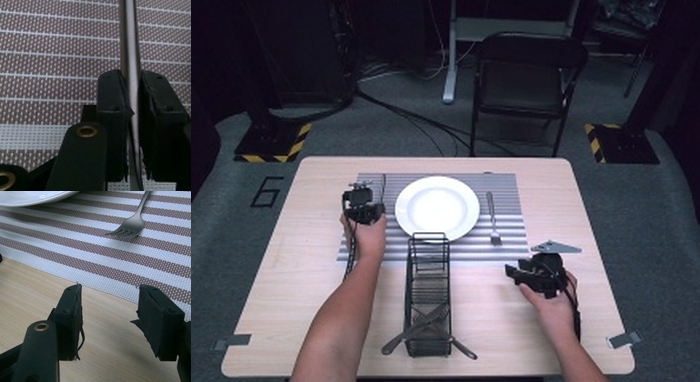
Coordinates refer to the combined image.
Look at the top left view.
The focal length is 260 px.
I need to know which of the surface at column 18, row 131 and the striped mat seen at column 37, row 27 is farther from the camera.
A) the striped mat seen at column 37, row 27
B) the surface at column 18, row 131
A
Which one is deeper in the image, the surface at column 85, row 147 or the surface at column 107, row 44?
A) the surface at column 85, row 147
B) the surface at column 107, row 44
B
Camera-to-surface at column 7, row 131 range?
A) 65 mm
B) 368 mm
C) 116 mm
D) 207 mm
C
How far does the surface at column 178, row 31 lie from the point of view of this shot?
A) 152 mm
B) 218 mm
C) 313 mm
A
Estimate depth: the surface at column 5, row 79.
A) 125 mm
B) 73 mm
C) 42 mm
A
What's the range from the camera to the surface at column 30, row 96?
A) 580 mm
B) 1256 mm
C) 124 mm
D) 268 mm
C
So how far is the striped mat seen at column 37, row 27 from the surface at column 18, row 131?
A) 57 mm
B) 39 mm
C) 84 mm
A
